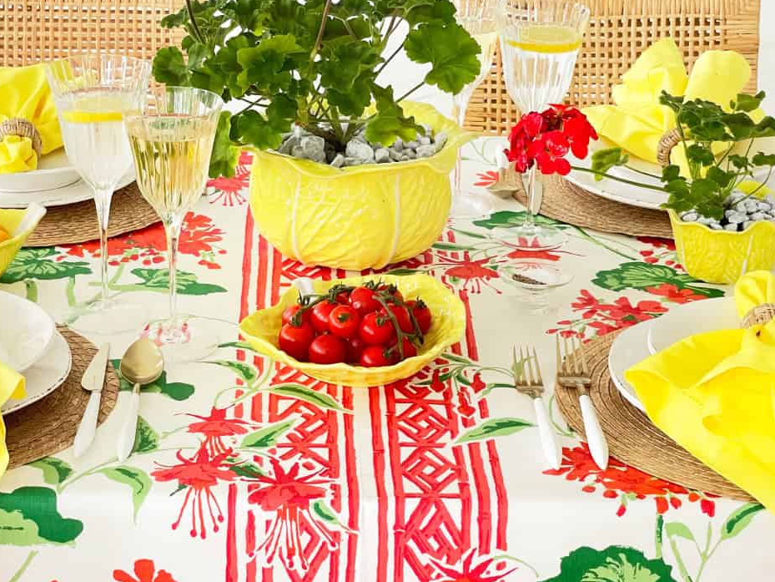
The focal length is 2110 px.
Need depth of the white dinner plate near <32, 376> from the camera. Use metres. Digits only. 1.84
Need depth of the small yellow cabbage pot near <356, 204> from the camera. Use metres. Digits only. 2.00
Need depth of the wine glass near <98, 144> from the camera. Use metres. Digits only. 1.89
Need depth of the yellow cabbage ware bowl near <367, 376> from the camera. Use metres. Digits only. 1.80
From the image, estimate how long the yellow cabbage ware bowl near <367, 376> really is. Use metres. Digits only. 0.19
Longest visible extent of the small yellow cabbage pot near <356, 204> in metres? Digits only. 0.19
